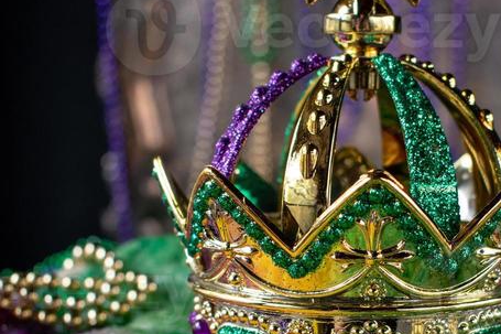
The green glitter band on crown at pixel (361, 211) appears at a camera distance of 460 millimeters.
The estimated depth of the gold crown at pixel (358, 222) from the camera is 462 millimeters.
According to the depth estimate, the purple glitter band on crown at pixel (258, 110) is 501 millimeters from the camera.
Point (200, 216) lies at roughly 483 millimeters from the camera.
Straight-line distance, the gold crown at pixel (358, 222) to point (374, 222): 4 millimeters.
